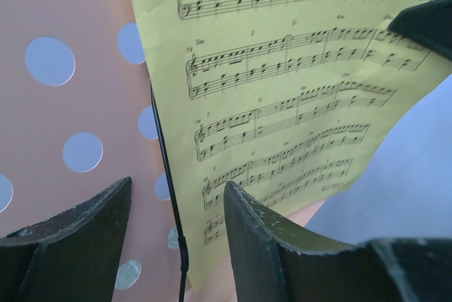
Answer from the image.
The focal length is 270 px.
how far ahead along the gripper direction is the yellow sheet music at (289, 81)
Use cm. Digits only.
7.4
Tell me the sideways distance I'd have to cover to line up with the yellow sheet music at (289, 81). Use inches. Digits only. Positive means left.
-2.9
